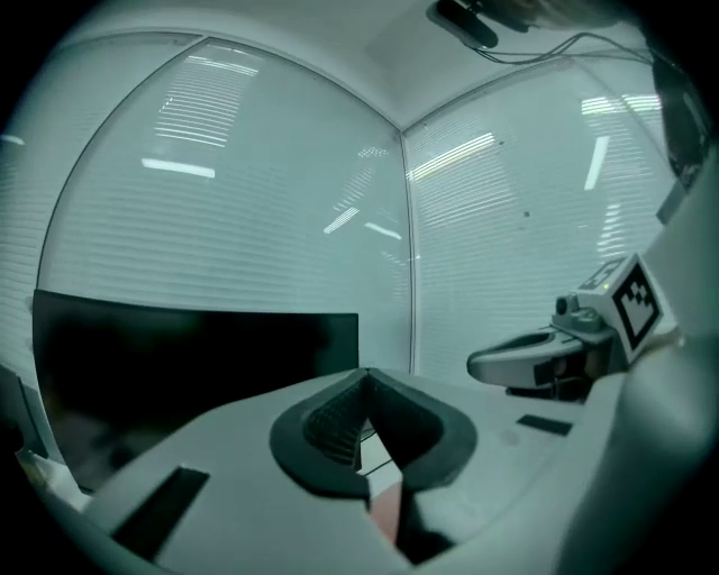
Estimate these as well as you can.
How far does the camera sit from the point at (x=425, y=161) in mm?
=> The point at (x=425, y=161) sits 764 mm from the camera.
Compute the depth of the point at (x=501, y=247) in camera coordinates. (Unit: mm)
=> From the lens, the point at (x=501, y=247) is about 502 mm away.
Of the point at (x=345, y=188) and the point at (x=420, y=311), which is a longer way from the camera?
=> Ranking the point at (x=345, y=188) and the point at (x=420, y=311) by depth, the farther comes out as the point at (x=420, y=311).
